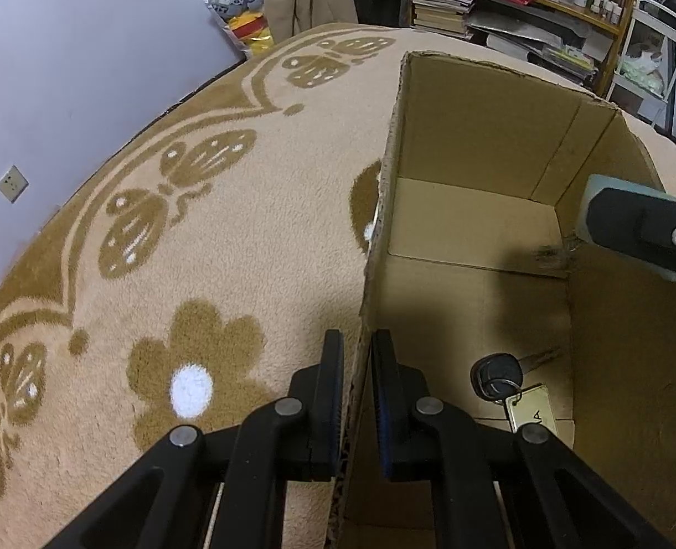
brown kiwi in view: No
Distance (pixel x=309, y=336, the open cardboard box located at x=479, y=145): 17 centimeters
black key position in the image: x=495, y=378
